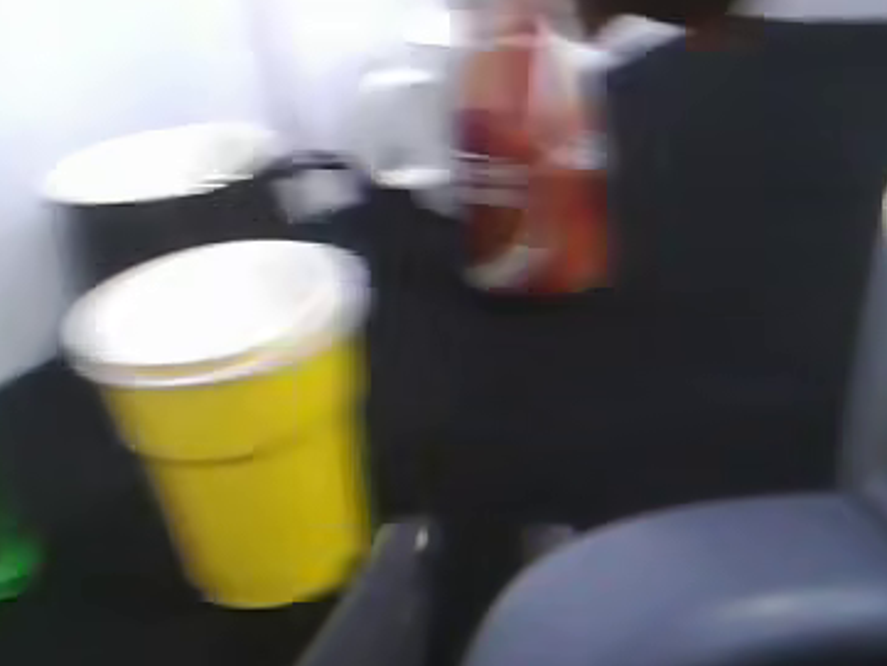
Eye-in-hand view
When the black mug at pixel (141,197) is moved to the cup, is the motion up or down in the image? down
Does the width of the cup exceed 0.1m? no
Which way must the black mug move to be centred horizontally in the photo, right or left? right
